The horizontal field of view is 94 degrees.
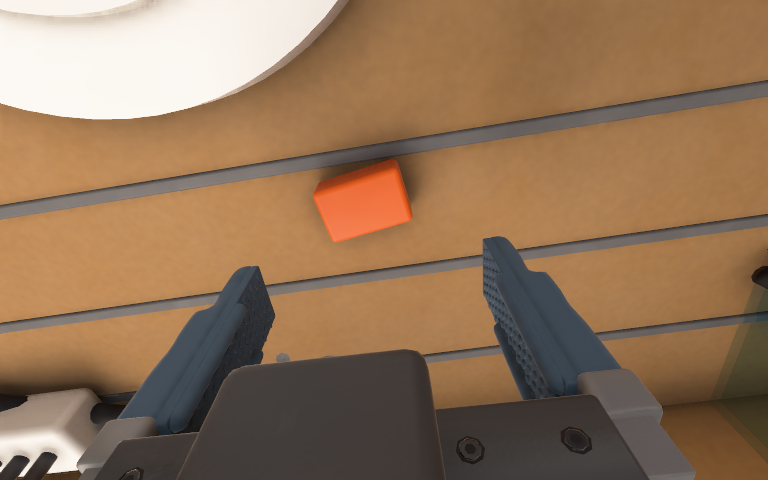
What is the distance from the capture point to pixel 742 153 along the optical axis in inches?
7.45

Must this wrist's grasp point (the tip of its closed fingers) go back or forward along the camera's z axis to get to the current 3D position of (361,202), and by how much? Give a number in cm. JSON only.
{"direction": "forward", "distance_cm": 2.0}

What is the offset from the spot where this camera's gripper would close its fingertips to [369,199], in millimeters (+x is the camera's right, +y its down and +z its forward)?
(-3, -37, 20)

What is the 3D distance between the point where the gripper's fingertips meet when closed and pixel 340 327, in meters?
0.095

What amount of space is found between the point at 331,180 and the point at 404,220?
43mm

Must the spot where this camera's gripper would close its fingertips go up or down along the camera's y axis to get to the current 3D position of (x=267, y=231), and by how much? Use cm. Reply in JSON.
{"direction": "up", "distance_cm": 2.2}

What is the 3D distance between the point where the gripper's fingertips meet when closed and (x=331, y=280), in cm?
6.9

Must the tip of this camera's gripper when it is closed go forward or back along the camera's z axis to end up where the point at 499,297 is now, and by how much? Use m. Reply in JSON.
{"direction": "back", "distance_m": 0.028}

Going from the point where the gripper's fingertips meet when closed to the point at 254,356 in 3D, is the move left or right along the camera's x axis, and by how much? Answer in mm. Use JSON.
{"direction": "left", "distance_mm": 45}

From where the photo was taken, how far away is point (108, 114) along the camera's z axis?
151 mm

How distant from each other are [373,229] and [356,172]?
0.031 meters

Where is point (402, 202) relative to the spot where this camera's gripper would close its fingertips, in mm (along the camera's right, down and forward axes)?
(14, -36, 21)

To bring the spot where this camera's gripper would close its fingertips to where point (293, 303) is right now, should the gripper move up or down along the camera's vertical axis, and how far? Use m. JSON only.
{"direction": "down", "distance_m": 0.024}

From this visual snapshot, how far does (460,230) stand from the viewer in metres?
0.208

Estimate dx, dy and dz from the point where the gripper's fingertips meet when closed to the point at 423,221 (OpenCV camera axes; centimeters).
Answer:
(2.7, -2.8, 4.7)

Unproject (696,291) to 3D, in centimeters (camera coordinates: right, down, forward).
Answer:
(20.1, 3.3, 23.0)

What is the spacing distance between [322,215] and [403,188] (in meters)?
0.043

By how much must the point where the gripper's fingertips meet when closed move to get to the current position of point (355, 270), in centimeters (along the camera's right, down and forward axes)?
(-1.3, 0.2, 6.2)

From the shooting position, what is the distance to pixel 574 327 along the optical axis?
96 mm

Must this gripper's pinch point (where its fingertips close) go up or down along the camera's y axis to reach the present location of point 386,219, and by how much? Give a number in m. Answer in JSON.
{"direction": "up", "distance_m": 0.028}
